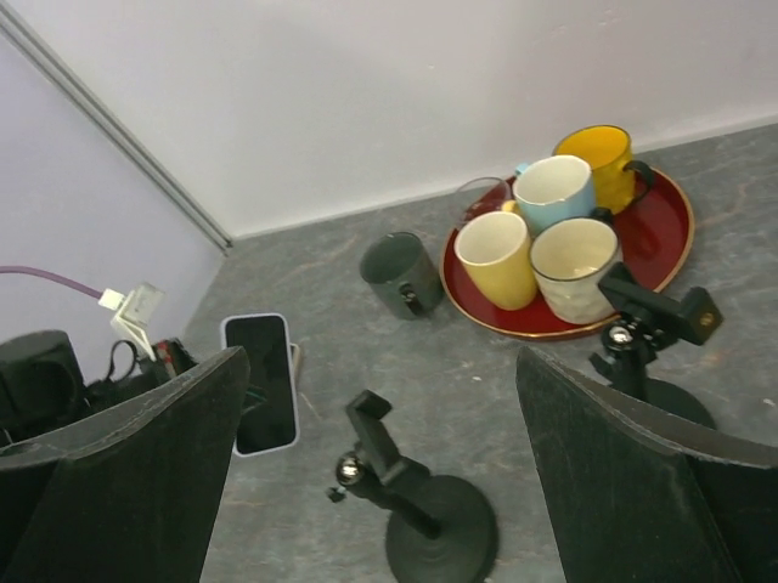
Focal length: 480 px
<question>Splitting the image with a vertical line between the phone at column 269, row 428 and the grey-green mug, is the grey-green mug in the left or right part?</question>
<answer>right</answer>
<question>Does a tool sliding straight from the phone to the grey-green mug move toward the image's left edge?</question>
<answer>no</answer>
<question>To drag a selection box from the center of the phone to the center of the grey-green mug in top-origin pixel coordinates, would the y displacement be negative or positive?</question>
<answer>negative</answer>
